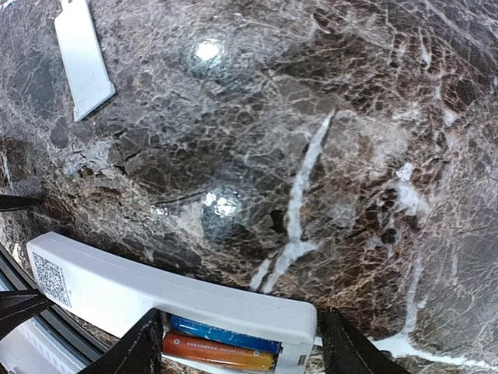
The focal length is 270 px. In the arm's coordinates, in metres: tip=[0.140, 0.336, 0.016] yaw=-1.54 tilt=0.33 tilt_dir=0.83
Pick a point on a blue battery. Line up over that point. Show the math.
Blue battery: pixel (187, 326)
Spot straight below the gripper: (242, 322)
Error right in the picture ≈ -0.018 m
Error up in the picture ≈ 0.003 m
Picture right, in the arm's axes = (cos(yaw), sin(yaw)) = (cos(-1.54), sin(-1.54)) = (0.031, -1.000)
Picture up, in the arm's axes = (-sin(yaw), cos(yaw)) = (1.000, 0.031)
Move = error right * picture right + error up * picture up = -0.018 * (0.031, -1.000) + 0.003 * (1.000, 0.031) = (0.002, 0.018) m
Goal = tip + move = (0.140, 0.336) + (0.002, 0.018) = (0.142, 0.354) m
Length of the move = sqrt(0.002^2 + 0.018^2) = 0.018 m
Lined up to begin with (within 0.02 m)? 0.018 < 0.02, so yes
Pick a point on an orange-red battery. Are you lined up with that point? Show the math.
Orange-red battery: pixel (199, 350)
Spot straight below the gripper: (242, 322)
Error right in the picture ≈ -0.013 m
Error up in the picture ≈ -0.007 m
Picture right, in the arm's axes = (cos(yaw), sin(yaw)) = (cos(-1.54), sin(-1.54)) = (0.031, -1.000)
Picture up, in the arm's axes = (-sin(yaw), cos(yaw)) = (1.000, 0.031)
Move = error right * picture right + error up * picture up = -0.013 * (0.031, -1.000) + (-0.007) * (1.000, 0.031) = (-0.007, 0.013) m
Goal = tip + move = (0.140, 0.336) + (-0.007, 0.013) = (0.133, 0.349) m
Length of the move = sqrt((-0.007)^2 + 0.013^2) = 0.015 m
Lined up (within 0.02 m)? 0.015 < 0.02, so yes
